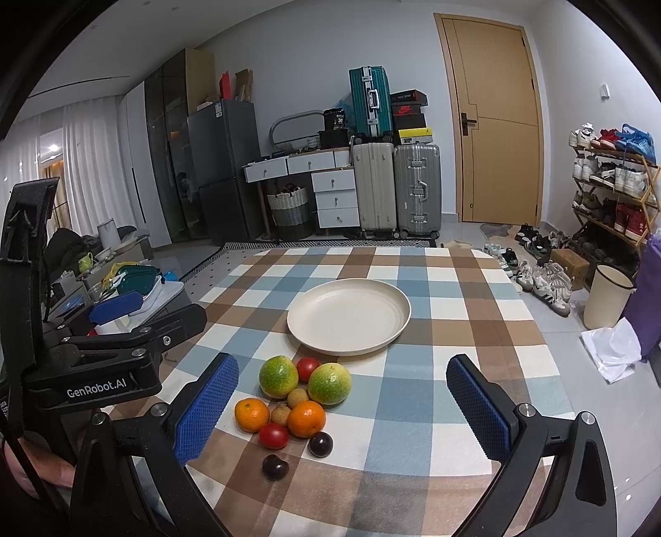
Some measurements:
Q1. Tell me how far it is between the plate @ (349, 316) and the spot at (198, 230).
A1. 3.01 m

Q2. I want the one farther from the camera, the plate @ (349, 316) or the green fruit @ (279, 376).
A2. the plate

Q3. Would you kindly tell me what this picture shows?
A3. It shows a gripper above a checked tablecloth with a plate and assorted fruit, in a room with suitcases and many shoes.

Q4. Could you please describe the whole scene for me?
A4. A gripper reaches over a table with a checked tablecloth, where an empty cream plate sits near a group of round fruits in green, orange, red and dark purple. Behind the table are suitcases, a white desk with drawers, a dark fridge and a closed door. Shoes fill a rack and part of the floor on the right.

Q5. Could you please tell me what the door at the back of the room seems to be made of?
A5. It seems to be made of wood.

